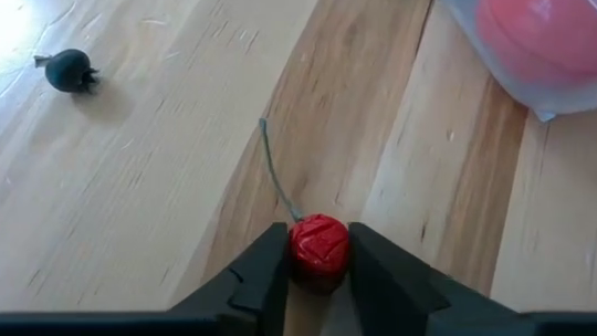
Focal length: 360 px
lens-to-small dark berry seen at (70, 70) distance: 4.7 inches
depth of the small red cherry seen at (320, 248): 3.8 inches
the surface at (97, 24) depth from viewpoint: 5.5 inches
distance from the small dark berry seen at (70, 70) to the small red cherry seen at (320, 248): 4.0 inches
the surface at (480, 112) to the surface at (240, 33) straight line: 3.7 inches
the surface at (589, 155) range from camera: 5.0 inches
